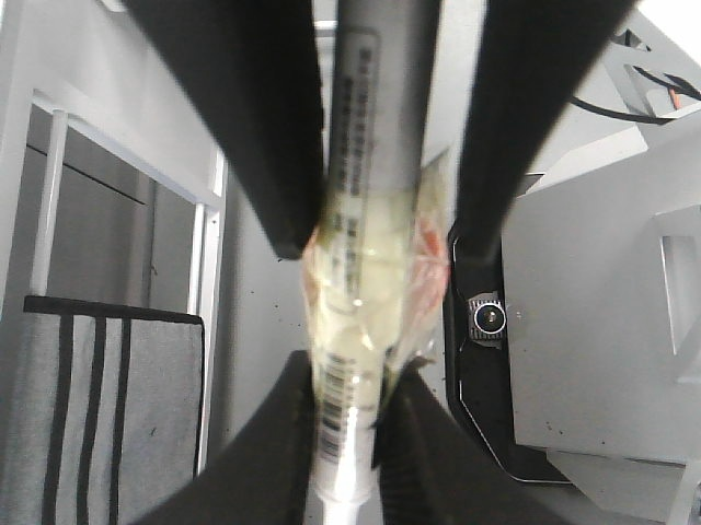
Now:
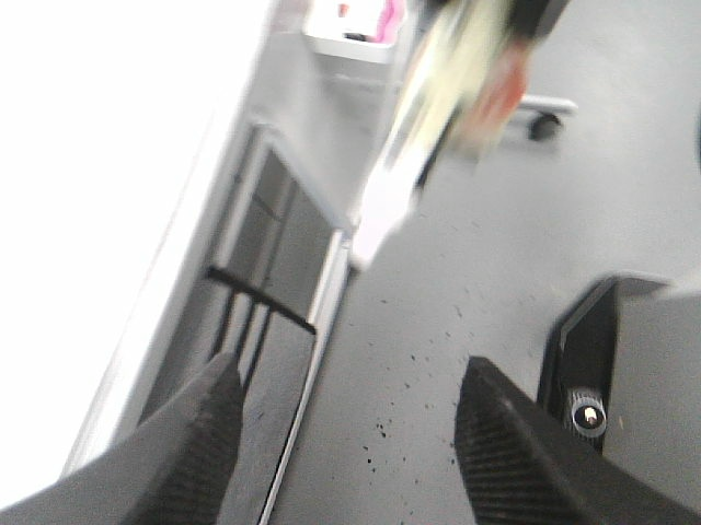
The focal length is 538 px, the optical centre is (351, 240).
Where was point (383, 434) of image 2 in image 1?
hidden
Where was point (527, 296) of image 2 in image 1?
hidden
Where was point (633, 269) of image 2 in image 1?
hidden
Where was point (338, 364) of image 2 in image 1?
[250, 335]
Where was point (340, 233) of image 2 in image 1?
[201, 208]
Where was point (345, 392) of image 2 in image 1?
[264, 359]
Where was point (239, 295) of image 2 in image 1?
[76, 320]
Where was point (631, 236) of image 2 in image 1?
hidden
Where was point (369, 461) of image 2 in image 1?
hidden
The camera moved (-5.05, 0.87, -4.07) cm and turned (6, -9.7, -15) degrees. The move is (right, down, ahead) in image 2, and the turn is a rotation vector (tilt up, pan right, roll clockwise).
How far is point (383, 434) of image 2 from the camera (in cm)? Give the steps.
In image 1: hidden, so can't triangulate
Depth by eye ≈ 103.3 cm
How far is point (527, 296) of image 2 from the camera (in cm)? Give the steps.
In image 1: hidden, so can't triangulate
Depth by eye ≈ 107.1 cm
